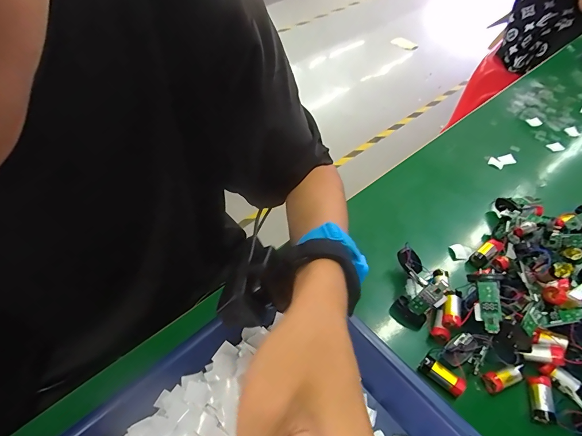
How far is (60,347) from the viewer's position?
0.329 meters

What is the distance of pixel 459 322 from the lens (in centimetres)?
31.9

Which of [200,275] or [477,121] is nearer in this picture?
[200,275]

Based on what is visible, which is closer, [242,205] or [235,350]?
[235,350]

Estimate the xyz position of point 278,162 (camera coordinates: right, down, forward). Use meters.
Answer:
(-0.013, -0.054, 0.335)

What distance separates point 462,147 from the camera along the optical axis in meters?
0.514

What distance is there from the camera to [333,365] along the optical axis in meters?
0.162

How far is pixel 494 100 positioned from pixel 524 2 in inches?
30.30

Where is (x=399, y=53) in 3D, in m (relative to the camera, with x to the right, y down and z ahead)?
(0.743, -1.137, 2.421)

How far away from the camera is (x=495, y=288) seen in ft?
1.014

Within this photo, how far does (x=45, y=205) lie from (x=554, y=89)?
766 millimetres

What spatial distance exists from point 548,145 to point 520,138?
40mm

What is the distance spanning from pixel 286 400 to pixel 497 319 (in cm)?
23.7

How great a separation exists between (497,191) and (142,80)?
441mm

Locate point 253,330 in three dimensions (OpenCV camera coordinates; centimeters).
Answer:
(-3.6, 10.6, 32.5)

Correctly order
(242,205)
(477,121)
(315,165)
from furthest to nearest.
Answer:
(477,121), (242,205), (315,165)

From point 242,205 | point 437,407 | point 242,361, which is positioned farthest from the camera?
point 242,205

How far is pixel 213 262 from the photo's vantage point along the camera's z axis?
440 mm

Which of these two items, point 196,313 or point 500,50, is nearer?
point 196,313

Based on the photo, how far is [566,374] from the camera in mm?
312

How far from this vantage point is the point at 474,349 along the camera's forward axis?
0.318 meters

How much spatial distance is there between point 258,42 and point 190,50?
50mm

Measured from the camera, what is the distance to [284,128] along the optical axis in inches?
12.18
